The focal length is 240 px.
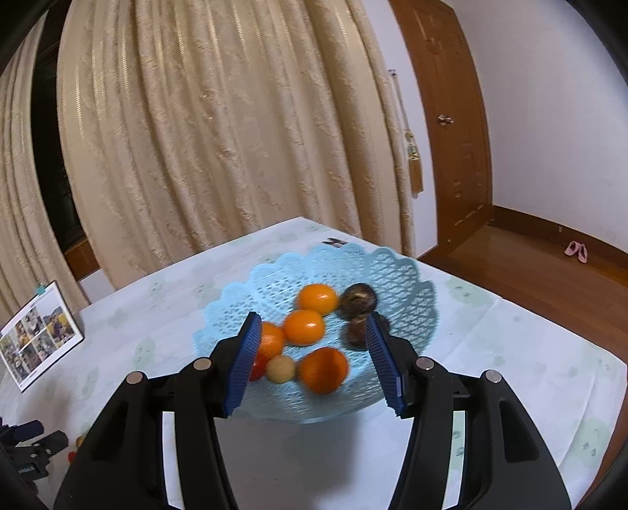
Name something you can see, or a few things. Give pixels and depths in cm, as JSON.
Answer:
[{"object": "basket", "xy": [408, 275], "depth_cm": 21.7}]

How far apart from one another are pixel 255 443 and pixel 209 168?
2.429ft

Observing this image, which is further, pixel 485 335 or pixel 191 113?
pixel 191 113

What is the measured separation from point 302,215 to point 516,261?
1.607m

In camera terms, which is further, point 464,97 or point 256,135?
point 464,97

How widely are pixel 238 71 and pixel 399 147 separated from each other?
2.161ft

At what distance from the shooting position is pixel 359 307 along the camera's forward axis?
0.229m

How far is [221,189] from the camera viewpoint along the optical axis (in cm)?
70.2

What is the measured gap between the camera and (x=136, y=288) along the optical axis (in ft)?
1.422

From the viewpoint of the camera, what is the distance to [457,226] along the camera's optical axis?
1.535 m

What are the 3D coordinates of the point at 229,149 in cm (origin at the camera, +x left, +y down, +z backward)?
(23.2, -30.5, -60.4)

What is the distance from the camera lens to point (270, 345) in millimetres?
199

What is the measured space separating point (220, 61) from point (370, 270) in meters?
0.781

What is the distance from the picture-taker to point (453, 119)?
1219mm

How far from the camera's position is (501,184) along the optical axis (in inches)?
63.63

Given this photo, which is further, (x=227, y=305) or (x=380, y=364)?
(x=227, y=305)

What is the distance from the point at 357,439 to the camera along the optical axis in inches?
5.23

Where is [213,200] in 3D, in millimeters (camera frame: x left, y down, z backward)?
(321, -188, -732)
